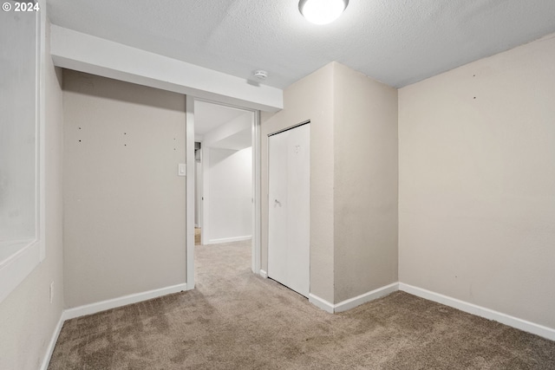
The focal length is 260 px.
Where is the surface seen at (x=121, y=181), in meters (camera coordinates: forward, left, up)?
(2.51, 1.52, 0.03)

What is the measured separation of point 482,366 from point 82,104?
3.69 m

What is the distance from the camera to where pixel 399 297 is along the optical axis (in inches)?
107

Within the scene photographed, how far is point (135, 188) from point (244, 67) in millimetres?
1611

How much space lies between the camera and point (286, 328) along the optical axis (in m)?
2.09

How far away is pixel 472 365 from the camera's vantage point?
1663 millimetres

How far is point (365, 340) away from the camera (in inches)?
75.9

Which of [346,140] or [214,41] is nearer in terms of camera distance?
[214,41]

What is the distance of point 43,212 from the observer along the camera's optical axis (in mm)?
1591

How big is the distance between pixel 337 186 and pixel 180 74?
5.81ft

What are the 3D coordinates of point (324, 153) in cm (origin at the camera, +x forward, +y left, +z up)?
(247, -45, 30)

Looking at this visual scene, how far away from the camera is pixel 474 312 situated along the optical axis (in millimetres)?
2322

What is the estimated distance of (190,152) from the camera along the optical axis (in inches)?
114

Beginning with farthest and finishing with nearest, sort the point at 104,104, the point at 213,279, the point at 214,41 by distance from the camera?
the point at 213,279 > the point at 104,104 > the point at 214,41

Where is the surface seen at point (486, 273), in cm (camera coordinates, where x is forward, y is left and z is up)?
(228, -185, -78)

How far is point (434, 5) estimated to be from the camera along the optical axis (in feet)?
5.41

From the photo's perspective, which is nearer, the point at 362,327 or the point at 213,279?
the point at 362,327

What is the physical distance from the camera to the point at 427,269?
106 inches

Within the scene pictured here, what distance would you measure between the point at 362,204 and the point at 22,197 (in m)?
2.54

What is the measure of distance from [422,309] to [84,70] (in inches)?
142

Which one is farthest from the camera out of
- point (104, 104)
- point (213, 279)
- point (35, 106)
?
point (213, 279)

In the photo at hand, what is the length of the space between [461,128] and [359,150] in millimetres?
957

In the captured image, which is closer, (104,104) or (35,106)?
(35,106)
